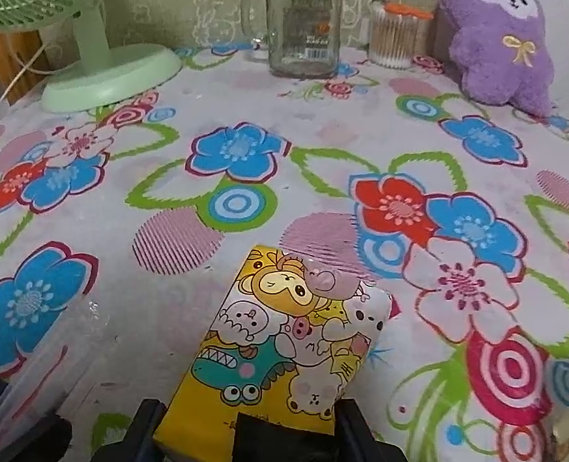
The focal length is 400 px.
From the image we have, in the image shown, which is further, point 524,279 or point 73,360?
point 524,279

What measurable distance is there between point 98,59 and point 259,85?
0.189 meters

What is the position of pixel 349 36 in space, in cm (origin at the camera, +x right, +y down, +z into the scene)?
(8.9, -26.1, 48.6)

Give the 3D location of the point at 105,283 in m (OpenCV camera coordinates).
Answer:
(-0.096, 0.026, 0.200)

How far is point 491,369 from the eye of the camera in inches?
6.47

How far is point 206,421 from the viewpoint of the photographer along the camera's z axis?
0.306 feet

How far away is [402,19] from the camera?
0.393m

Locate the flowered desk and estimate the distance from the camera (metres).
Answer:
[239,156], 0.288 metres

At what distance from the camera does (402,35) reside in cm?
41.5

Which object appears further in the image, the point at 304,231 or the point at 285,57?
the point at 285,57

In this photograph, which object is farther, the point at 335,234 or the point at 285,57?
the point at 285,57

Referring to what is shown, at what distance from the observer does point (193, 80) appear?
406 millimetres

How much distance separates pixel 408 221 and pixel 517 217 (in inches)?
3.50

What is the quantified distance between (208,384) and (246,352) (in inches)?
0.56

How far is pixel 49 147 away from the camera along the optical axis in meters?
0.320

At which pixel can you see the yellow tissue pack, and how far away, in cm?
[285,358], 10.7 cm

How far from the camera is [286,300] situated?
11.9 cm

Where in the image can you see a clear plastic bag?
(43, 377)

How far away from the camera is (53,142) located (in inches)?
12.81

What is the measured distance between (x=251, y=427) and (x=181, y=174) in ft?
0.690
